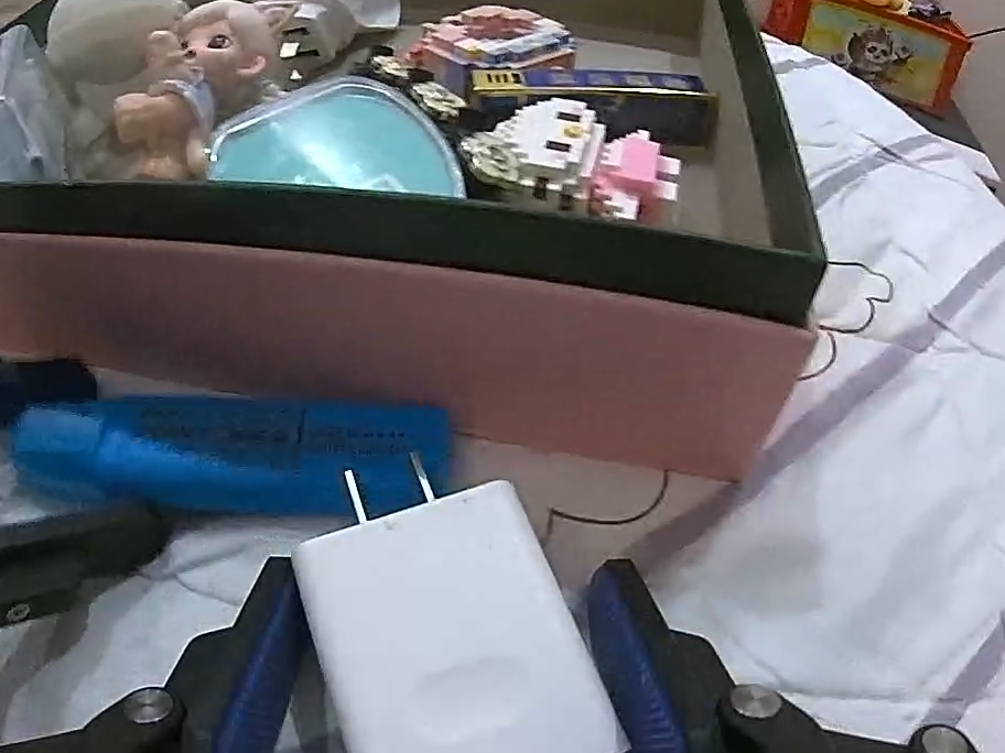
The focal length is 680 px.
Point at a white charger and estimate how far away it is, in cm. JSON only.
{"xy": [460, 643], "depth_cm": 9.5}
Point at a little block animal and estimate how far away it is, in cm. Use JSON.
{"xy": [592, 148], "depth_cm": 16.3}
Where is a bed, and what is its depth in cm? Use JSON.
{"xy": [955, 533], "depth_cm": 11.9}
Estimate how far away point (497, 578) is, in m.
0.10
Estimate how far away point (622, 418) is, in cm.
12.6
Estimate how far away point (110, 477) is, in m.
0.13
